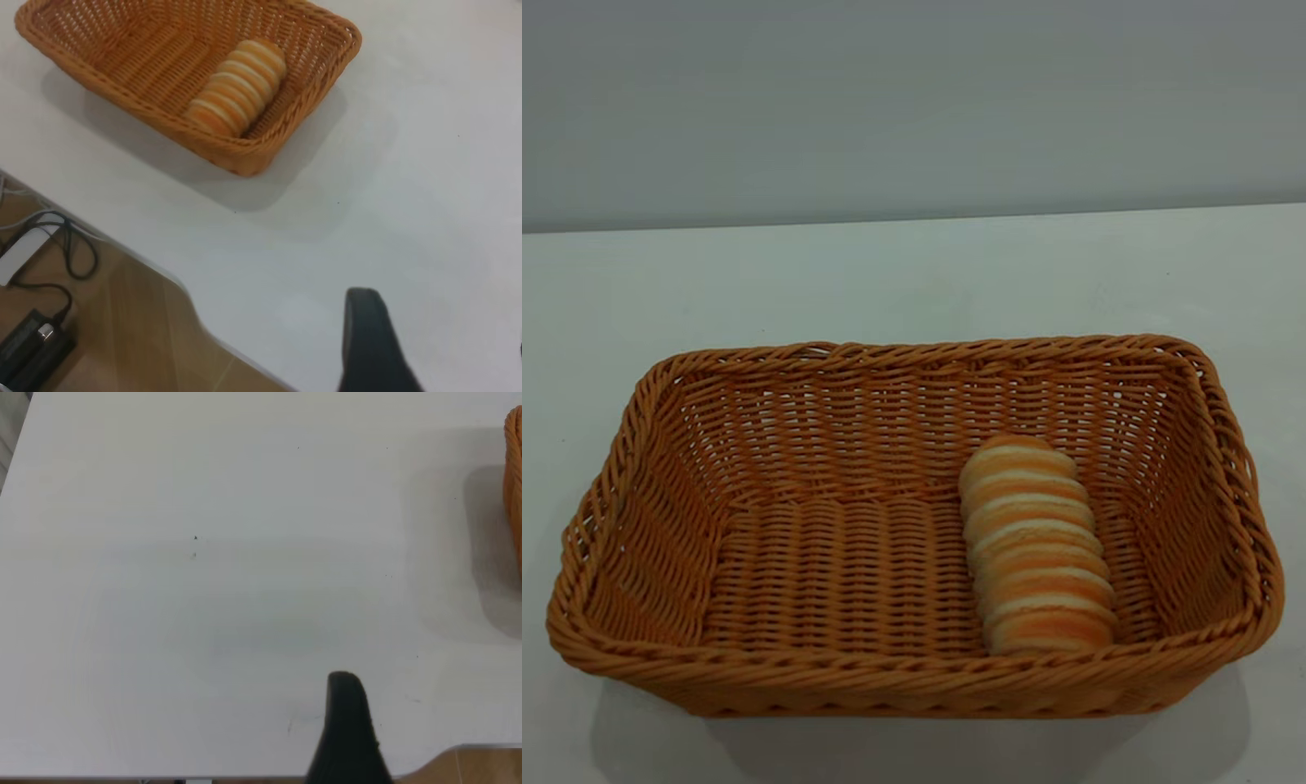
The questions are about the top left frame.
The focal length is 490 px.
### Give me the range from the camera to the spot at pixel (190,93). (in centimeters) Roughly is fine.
Approximately 54 cm.

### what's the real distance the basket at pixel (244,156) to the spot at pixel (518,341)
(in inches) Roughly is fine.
Approximately 11 in.

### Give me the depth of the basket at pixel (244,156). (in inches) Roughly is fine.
Approximately 16 in.

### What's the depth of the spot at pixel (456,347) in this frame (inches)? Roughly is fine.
Approximately 17 in.

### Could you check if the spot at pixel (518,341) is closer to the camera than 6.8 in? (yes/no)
No.

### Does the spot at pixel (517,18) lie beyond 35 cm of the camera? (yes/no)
Yes.

